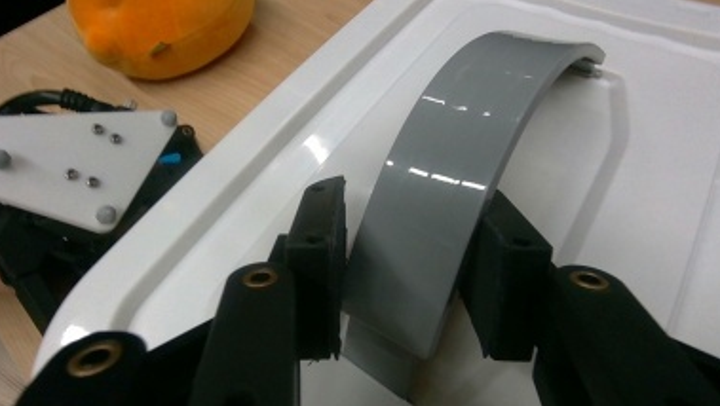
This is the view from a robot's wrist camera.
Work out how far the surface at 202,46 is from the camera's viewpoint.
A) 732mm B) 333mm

B)

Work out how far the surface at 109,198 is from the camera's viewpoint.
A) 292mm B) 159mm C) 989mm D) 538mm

B)

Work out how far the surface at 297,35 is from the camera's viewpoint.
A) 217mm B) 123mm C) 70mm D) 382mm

D)

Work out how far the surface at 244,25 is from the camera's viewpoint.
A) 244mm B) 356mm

B)

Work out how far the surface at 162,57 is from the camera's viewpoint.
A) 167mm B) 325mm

B)

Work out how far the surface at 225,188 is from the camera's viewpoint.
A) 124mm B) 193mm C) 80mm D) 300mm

B)

